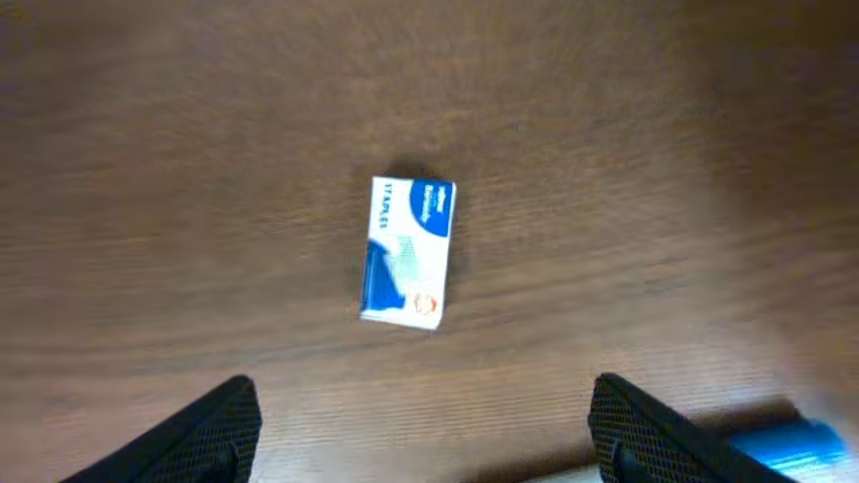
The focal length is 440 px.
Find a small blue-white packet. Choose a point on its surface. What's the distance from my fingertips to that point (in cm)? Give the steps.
Where the fingertips would meet: pixel (426, 396), depth ≈ 9.5 cm
Small blue-white packet: pixel (412, 201), depth ≈ 16.0 cm
Ahead = object depth - fingertip depth = 16.0 - 9.5 = 6.5 cm
Right of the fingertips ≈ -0.6 cm
Down from the fingertips ≈ -4.9 cm
Straight-line distance = sqrt(ahead^2 + right^2 + down^2) = sqrt(6.5^2 + (-0.6)^2 + (-4.9)^2) = 8.2 cm
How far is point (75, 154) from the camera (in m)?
0.191
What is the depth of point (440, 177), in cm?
17.5
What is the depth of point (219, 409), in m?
0.077
